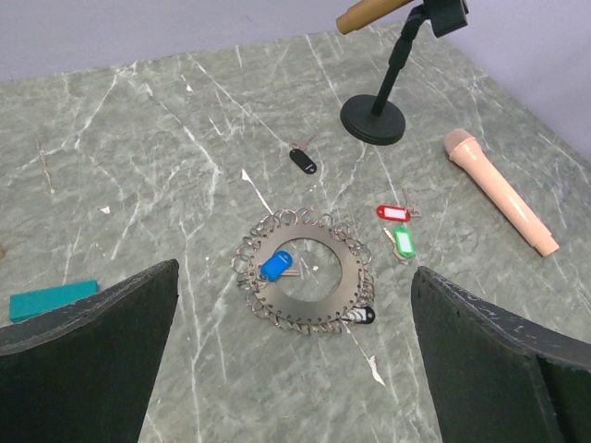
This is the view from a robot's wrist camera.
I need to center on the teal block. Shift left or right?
left
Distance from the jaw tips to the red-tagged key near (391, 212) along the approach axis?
0.283 m
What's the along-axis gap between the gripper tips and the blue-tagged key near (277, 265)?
0.175 m
